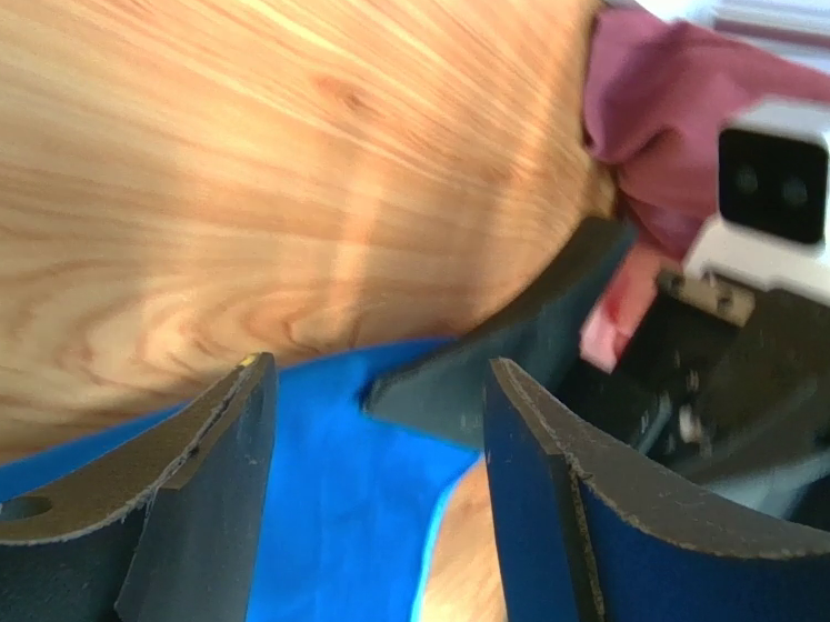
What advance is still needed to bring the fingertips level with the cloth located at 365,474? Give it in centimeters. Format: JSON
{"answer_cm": 3.7}

